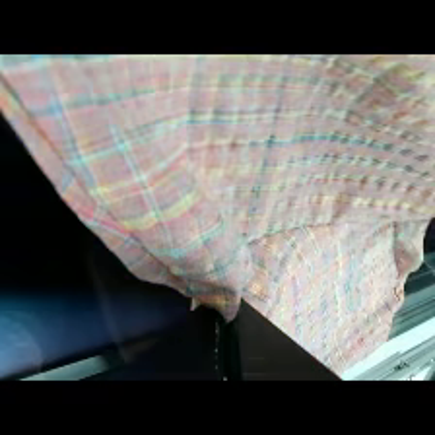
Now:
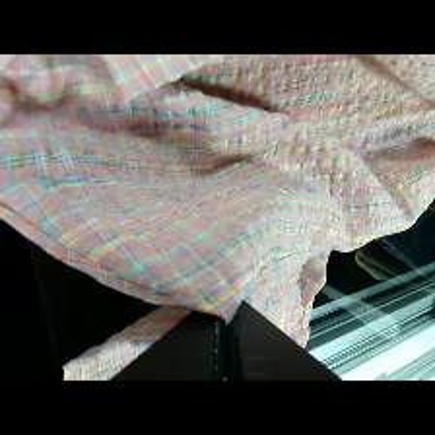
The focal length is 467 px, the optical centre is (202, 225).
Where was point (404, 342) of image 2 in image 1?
[422, 324]
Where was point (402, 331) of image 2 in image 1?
[421, 312]
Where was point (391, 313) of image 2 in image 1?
[418, 292]
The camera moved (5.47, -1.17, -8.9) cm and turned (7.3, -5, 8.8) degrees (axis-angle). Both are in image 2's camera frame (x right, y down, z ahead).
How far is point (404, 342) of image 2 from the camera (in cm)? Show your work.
Match in image 1: (422, 324)
Lens distortion: small
Without the rotation = (422, 324) rotated by (-7.3, 5, -8.8) degrees = (501, 353)
Shift in x = 501 - 404 = 97 px
Pixels from centre = 501 - 202 = 299 px
Depth = (focal length × move right - pixels from centre × move ahead) / shift = (467 × 5.47 - 299 × (-8.9)) / 97 = (2554.49 - (-2661.1)) / 97 = 5215.59 / 97 = 53.8 cm
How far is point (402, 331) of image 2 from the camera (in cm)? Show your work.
Match in image 1: (421, 312)
Lens distortion: small
Without the rotation = (421, 312) rotated by (-7.3, 5, -8.8) degrees = (497, 340)
Shift in x = 497 - 402 = 95 px
Pixels from centre = 497 - 202 = 295 px
Depth = (focal length × move right - pixels from centre × move ahead) / shift = (467 × 5.47 - 295 × (-8.9)) / 95 = (2554.49 - (-2625.5)) / 95 = 5179.99 / 95 = 54.5 cm
